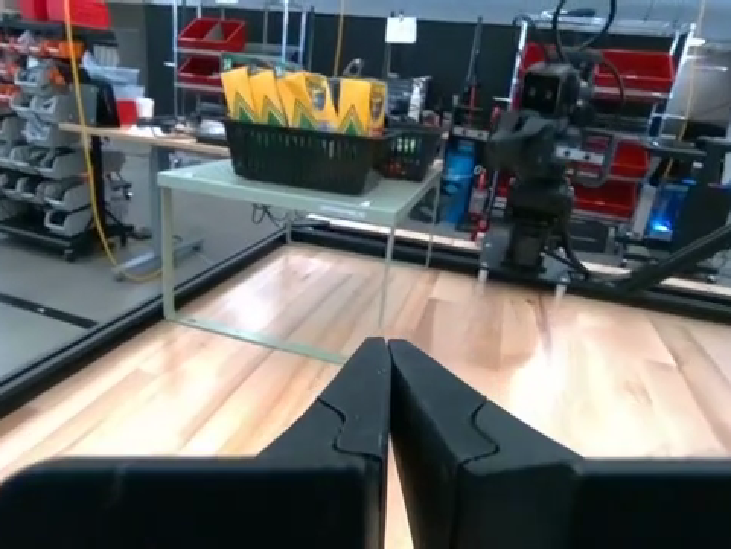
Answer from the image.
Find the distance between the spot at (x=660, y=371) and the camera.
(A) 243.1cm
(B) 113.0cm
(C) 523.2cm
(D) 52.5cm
(D) 52.5cm
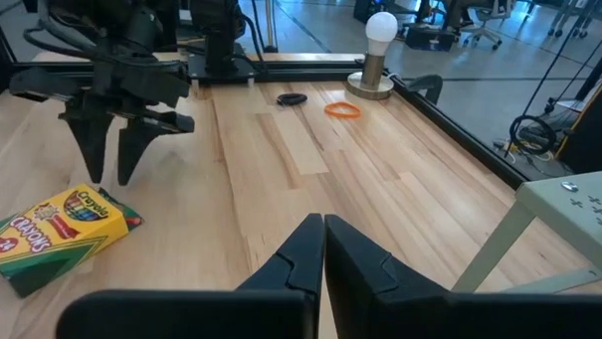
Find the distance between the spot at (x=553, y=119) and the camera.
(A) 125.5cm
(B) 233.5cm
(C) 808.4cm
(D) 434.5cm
(B) 233.5cm
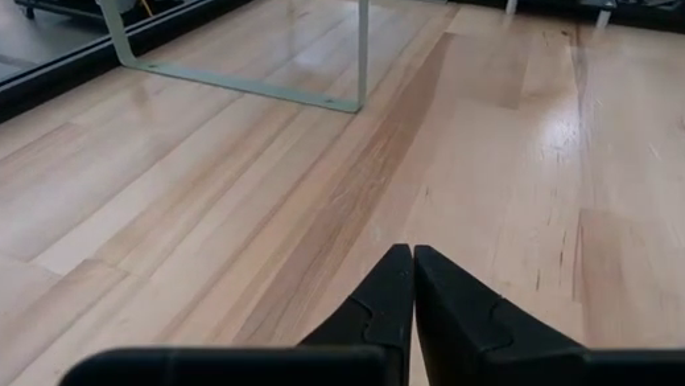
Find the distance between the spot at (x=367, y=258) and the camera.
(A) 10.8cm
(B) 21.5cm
(B) 21.5cm
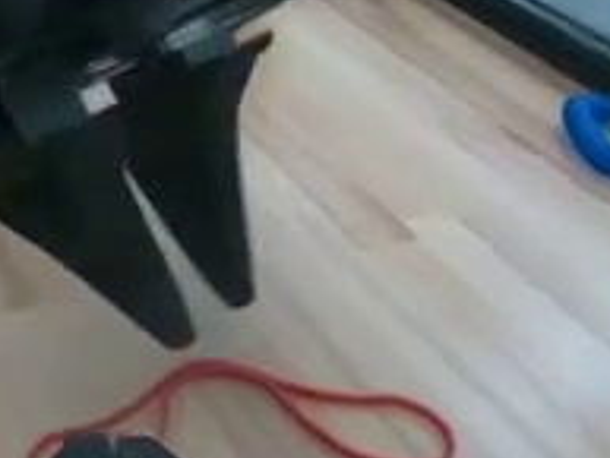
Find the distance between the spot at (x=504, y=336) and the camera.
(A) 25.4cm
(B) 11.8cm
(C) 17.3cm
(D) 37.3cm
(D) 37.3cm
